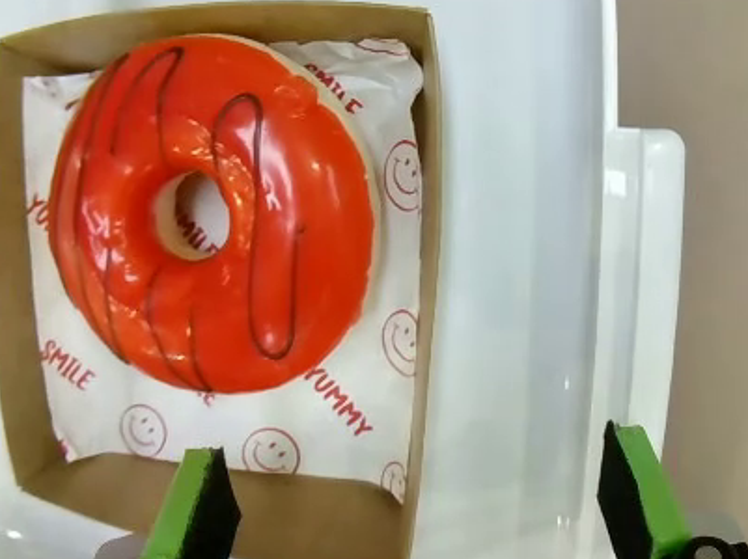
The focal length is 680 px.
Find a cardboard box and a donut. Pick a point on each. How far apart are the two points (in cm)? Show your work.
Cardboard box: pixel (340, 528), depth ≈ 18.1 cm
Donut: pixel (241, 319), depth ≈ 15.6 cm
Difference across the image ≈ 6.6 cm
Depth difference = 18.1 - 15.6 = 2.5 cm
Total distance = √(difference across the image² + depth difference²) = √(6.6² + 2.5²) = 7.1 cm
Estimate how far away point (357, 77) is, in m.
0.16
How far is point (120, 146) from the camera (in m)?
0.15
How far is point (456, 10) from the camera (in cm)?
17.0
